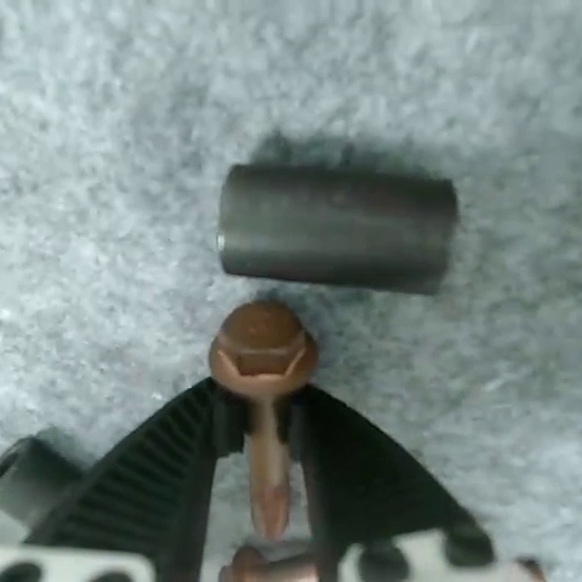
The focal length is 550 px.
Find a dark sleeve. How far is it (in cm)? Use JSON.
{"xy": [338, 229], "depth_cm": 8.6}
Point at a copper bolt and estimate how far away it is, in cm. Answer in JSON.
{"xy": [263, 344], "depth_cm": 10.1}
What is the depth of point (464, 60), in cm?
8.0
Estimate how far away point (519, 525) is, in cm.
13.6
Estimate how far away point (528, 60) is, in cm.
7.9
